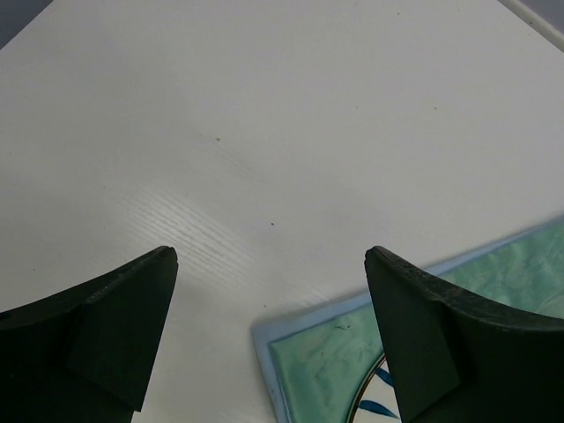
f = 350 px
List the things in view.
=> Two black gripper fingers, a pale tabletop, a green cloth with a lighter border, and part of a round pale shape with blue marks and a dark rim.
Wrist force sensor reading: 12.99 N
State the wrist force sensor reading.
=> 12.99 N
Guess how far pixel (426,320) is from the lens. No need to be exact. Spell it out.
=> nine centimetres
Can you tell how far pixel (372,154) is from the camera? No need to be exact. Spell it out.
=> thirty-two centimetres
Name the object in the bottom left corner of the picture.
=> A black gripper finger
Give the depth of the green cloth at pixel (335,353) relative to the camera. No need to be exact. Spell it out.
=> twenty-six centimetres
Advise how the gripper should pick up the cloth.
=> Pinch a corner or edge gently between the fingers and lift it slowly.
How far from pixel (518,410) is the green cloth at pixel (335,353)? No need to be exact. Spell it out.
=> twenty-one centimetres
